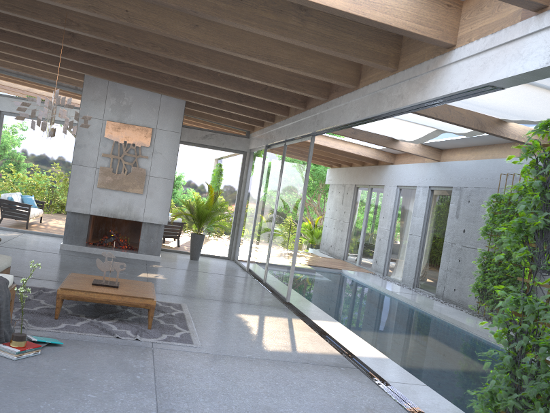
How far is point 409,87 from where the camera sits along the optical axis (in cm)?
605

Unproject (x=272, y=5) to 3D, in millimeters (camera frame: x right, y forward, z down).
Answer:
(-22, 6025, -1998)

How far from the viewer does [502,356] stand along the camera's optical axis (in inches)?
150

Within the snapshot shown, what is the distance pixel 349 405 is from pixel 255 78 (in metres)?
4.87

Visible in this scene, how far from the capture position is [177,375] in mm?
5132

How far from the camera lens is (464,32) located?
16.7 feet

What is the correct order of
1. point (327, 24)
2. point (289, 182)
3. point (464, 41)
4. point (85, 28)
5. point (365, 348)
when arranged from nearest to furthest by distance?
point (464, 41) < point (327, 24) < point (365, 348) < point (85, 28) < point (289, 182)

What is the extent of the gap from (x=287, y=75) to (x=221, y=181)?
6461 millimetres

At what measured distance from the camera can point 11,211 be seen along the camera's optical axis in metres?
13.6

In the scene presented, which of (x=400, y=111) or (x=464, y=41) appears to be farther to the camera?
(x=400, y=111)

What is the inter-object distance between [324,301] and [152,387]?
646 cm

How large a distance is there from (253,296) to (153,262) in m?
3.14

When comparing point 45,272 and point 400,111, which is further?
point 45,272

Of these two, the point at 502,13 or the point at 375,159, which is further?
the point at 375,159

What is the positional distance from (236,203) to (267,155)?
6.89 feet

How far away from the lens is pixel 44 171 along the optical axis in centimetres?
1375

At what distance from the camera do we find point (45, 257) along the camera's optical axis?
34.4 feet

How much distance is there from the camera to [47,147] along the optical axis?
13742 millimetres

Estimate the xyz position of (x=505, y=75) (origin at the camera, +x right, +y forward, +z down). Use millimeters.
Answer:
(1665, 4454, -944)

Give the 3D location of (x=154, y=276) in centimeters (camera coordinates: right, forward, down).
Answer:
(-208, 1030, 121)

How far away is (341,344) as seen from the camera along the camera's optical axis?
7.32m

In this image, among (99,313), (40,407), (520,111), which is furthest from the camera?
(520,111)

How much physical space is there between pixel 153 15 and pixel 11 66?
295 inches
